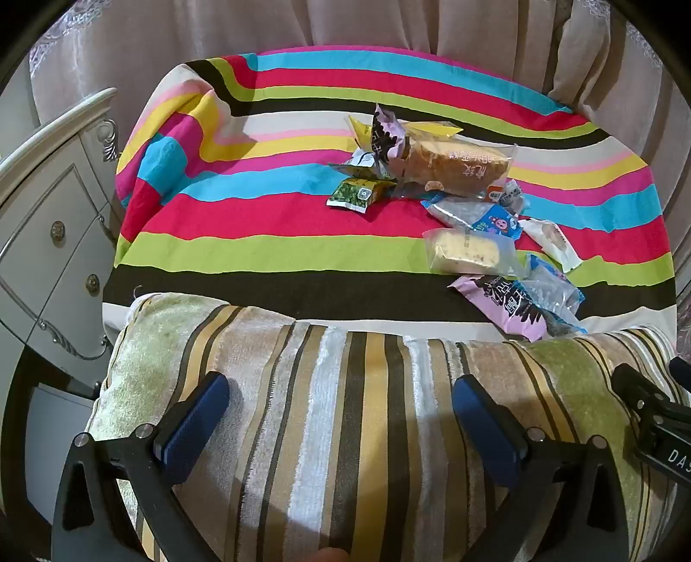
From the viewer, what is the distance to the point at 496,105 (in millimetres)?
396

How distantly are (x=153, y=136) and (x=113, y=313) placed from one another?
0.219 metres

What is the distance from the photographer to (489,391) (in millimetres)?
104

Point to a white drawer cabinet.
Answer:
(51, 224)

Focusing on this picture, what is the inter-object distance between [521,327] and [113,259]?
16.77 inches

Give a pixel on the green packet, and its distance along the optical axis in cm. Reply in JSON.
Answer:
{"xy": [359, 195], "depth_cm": 23.6}

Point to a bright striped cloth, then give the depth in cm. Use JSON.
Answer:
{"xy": [268, 242], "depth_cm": 22.8}

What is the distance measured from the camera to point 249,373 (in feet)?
0.357

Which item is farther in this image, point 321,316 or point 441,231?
point 441,231

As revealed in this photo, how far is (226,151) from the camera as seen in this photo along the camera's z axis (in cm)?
34.4

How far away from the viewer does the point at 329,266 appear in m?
0.211

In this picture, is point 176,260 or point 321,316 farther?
point 176,260

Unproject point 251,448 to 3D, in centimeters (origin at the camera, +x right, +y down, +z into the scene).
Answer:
(-3.4, 5.7, 8.6)

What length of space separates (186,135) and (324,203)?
20.7cm

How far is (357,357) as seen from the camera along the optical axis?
0.122 meters

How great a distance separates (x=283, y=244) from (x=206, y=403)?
6.53 inches

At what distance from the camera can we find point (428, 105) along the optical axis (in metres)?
0.399

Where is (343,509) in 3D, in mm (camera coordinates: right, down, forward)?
(1, 73, 72)

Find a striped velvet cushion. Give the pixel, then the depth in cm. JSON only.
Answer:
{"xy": [346, 432], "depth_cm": 9.3}

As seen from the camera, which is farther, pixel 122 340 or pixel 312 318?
pixel 312 318

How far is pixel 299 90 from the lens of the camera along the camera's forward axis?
388 mm
